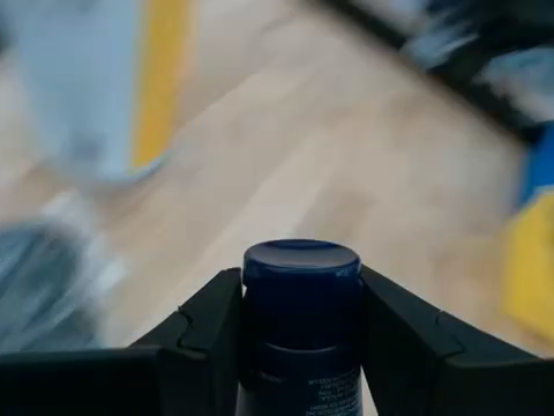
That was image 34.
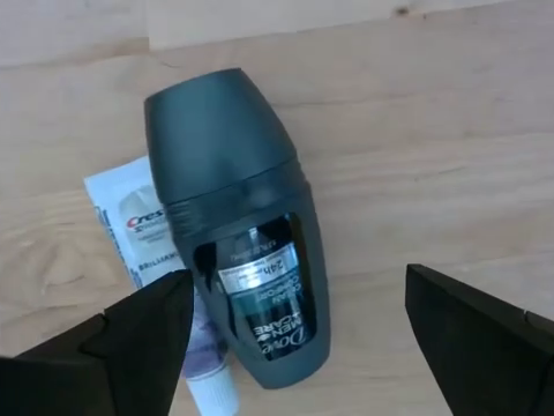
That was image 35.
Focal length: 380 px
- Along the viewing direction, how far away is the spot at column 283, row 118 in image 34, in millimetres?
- About 412 millimeters
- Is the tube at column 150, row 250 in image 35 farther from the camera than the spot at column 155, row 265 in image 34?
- No
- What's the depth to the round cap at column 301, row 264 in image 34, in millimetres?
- About 86 millimeters
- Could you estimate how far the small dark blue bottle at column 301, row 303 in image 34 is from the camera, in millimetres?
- About 82 millimeters
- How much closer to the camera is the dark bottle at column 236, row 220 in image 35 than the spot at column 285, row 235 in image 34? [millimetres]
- 215 millimeters
